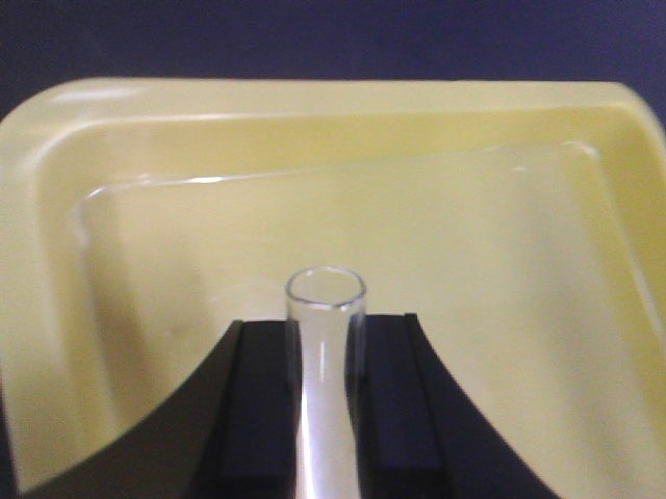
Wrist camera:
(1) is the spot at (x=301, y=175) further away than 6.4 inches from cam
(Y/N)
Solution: Y
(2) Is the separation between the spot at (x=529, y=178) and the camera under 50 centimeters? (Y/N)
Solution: Y
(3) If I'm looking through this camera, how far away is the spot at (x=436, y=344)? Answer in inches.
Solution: 9.2
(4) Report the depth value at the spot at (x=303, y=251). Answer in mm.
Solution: 214
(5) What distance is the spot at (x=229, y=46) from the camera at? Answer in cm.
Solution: 21.9
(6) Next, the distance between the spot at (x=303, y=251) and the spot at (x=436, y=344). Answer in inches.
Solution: 3.0
